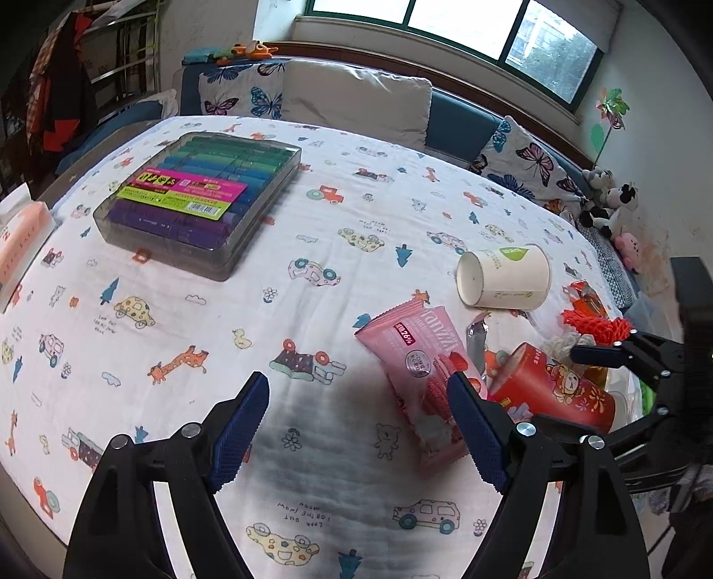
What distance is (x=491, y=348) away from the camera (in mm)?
239

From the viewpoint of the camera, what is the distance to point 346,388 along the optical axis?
0.193m

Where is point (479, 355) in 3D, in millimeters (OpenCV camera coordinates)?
(110, 47, 225)

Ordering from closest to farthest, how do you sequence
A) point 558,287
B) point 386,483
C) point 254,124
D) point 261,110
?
point 386,483
point 558,287
point 254,124
point 261,110

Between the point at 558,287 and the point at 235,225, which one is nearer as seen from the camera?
the point at 235,225

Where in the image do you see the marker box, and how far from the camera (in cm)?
(200,200), 21.3 cm

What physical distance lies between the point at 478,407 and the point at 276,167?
293 mm

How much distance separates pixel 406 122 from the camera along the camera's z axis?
0.877 m

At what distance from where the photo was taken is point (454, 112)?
0.899 m

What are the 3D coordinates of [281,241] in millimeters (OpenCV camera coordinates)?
(-74, -61, 263)

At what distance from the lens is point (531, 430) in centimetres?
6.8

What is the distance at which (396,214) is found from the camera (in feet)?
1.054

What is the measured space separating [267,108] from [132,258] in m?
0.995

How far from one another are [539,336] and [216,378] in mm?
324

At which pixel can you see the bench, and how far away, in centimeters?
(462,137), 96.1 centimeters

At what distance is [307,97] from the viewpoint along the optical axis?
818 mm

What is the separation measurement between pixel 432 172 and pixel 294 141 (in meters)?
0.239

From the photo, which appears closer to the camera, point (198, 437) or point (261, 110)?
point (198, 437)

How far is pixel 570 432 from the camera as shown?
0.388 ft
